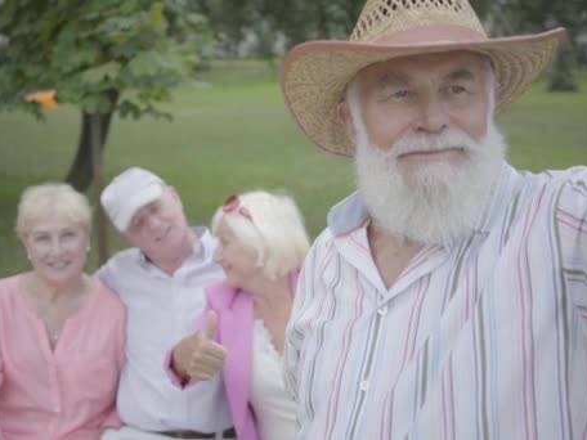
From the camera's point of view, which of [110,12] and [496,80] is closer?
[496,80]

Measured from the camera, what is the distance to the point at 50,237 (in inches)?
143

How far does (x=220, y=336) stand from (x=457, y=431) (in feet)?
5.72

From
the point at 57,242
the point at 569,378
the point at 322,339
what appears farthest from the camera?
the point at 57,242

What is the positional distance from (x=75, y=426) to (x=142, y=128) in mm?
2597

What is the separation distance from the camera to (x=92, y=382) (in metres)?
3.57

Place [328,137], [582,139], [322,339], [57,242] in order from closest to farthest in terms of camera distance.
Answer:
[322,339] → [328,137] → [57,242] → [582,139]

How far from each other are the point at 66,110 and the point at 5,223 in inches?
28.8

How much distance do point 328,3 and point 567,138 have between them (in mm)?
1347

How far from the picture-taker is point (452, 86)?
1.79m

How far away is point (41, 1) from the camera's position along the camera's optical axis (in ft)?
14.9

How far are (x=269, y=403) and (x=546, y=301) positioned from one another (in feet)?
6.03

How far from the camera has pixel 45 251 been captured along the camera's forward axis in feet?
11.9

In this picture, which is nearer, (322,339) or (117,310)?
(322,339)

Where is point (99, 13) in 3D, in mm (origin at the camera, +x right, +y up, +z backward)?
(-800, 853, -4315)

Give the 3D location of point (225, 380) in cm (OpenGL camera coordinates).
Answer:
(-21, -50, -327)

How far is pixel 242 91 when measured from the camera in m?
5.66

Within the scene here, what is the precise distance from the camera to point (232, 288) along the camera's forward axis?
11.2 ft

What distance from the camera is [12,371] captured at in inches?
140

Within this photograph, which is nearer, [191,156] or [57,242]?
[57,242]

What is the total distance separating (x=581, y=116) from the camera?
511cm

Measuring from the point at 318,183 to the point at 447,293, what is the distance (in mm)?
3818

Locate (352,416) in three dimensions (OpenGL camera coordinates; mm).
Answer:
(97, -326, -1745)
